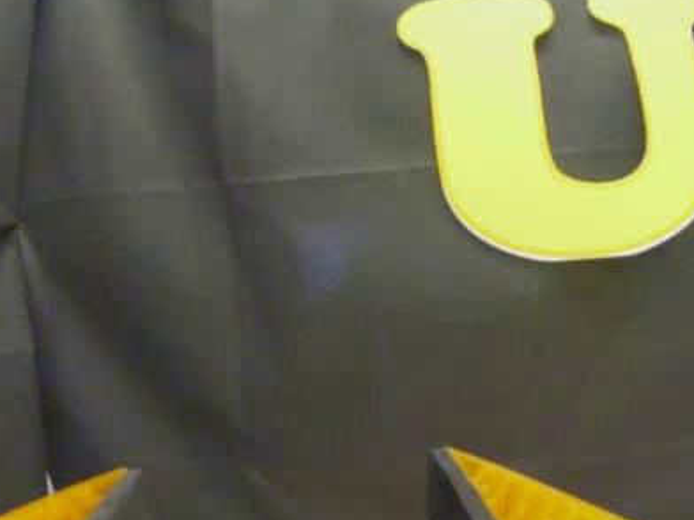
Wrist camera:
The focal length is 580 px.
Between the surface at (163,76) and the surface at (7,6), how far is it?
Options: 25 in | 13 in
13 in
Between the surface at (468,163) and the surface at (530,207), what's the distance?
Options: 2 in | 3 in | 5 in | 8 in
3 in
Can you measure the surface at (66,126) to the surface at (429,435)?
Options: 18 in | 26 in
26 in
Which one's further back, the surface at (66,126) or the surface at (530,207)?
Options: the surface at (66,126) | the surface at (530,207)
the surface at (66,126)
At what distance from the camera does the surface at (429,435) appear?
Options: 25 in | 13 in | 3 in | 7 in
25 in
What's the camera depth reading for the surface at (468,163)?
Options: 24 in | 11 in
24 in
What is the distance between the camera and the surface at (7,6)?
Options: 27 in | 5 in | 15 in | 8 in
27 in
